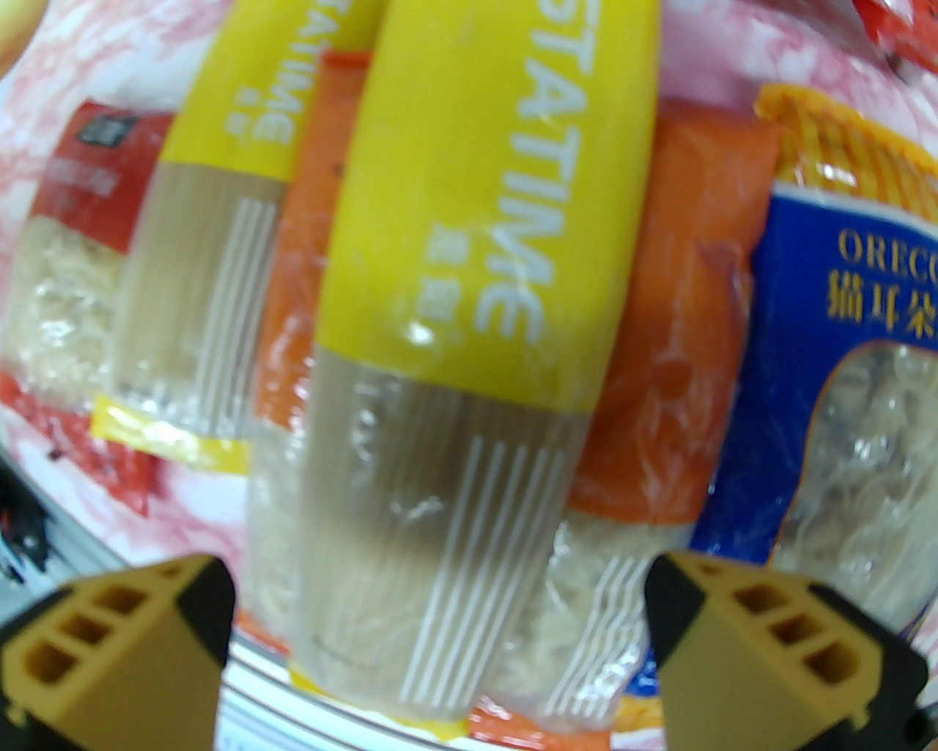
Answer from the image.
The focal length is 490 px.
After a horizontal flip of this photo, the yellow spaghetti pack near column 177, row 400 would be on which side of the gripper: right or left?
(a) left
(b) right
(b) right
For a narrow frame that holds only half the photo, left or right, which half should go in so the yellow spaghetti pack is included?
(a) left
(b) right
(a) left
